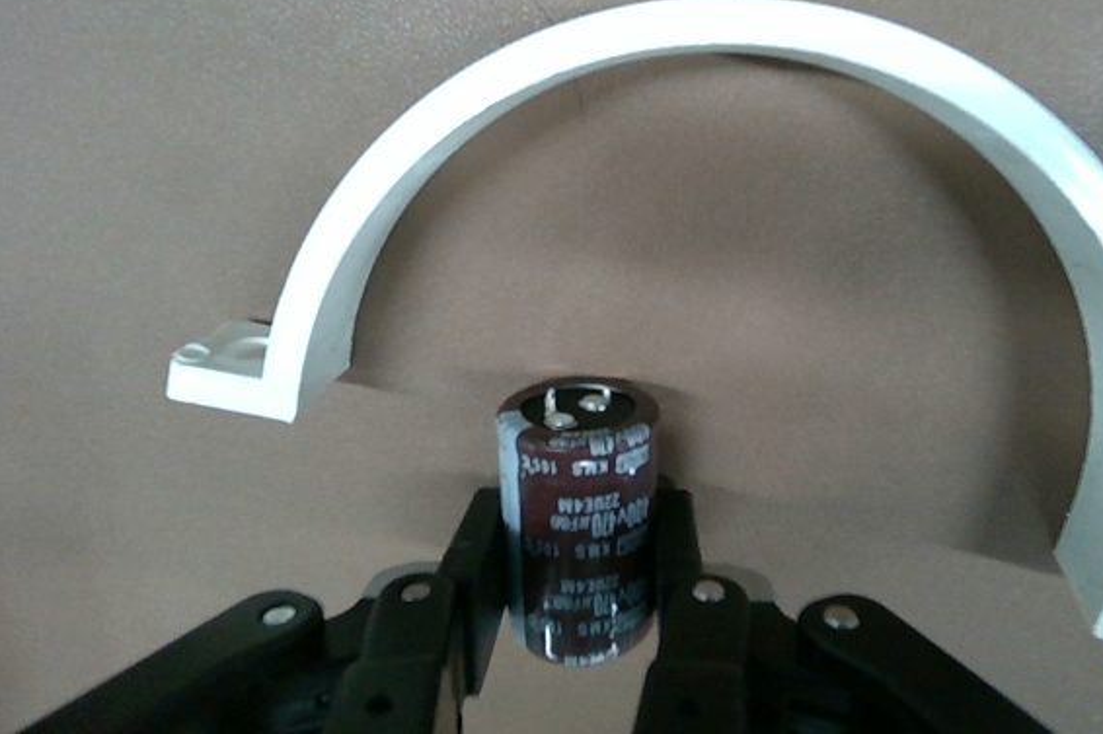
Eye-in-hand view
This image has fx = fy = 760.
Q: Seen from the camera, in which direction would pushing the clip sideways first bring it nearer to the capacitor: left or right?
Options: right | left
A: left
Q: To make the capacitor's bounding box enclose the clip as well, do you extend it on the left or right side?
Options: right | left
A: right
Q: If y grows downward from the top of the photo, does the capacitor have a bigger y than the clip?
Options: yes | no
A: yes
